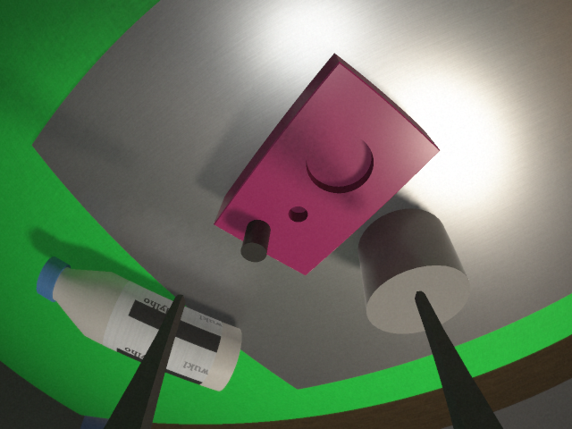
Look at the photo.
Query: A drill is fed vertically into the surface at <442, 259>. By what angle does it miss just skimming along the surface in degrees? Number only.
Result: 0
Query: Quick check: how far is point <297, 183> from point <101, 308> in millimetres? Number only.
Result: 147
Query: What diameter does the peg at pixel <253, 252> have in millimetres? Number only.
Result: 11
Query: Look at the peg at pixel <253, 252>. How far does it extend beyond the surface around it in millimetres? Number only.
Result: 15
